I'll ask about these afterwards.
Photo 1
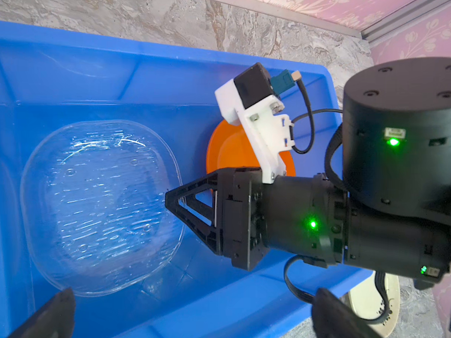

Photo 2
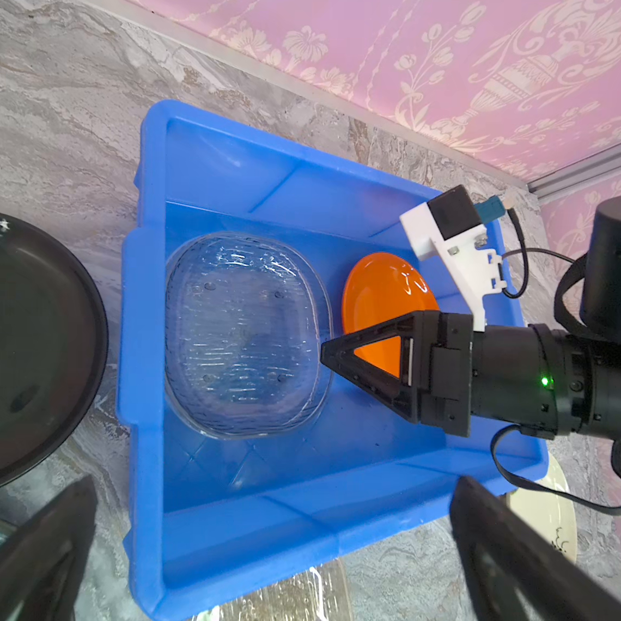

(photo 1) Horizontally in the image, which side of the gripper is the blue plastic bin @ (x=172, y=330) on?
Left
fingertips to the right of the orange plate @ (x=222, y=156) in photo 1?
No
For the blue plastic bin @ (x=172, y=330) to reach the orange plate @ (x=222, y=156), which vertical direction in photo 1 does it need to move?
Up
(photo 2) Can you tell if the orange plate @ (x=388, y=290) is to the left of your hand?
No
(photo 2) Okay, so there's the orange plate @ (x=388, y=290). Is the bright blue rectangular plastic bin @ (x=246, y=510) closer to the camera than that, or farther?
Closer
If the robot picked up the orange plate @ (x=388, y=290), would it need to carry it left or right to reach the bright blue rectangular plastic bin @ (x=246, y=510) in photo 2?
Left
